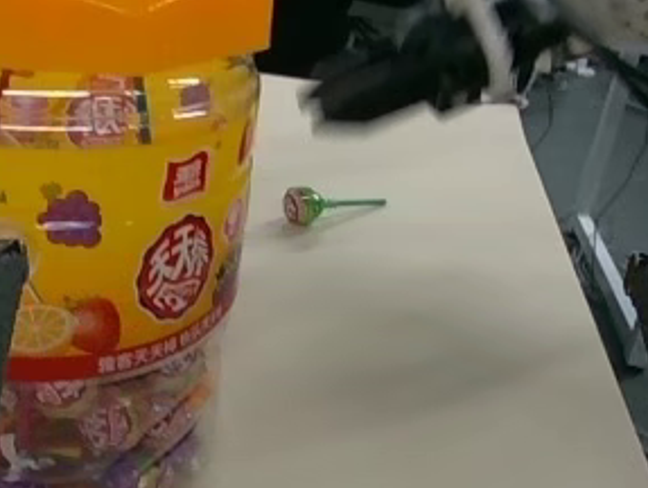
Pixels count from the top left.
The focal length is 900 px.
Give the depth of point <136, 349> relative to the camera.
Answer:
25.4 centimetres
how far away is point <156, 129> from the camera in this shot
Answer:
22.6 centimetres
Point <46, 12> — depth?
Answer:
19.5 centimetres
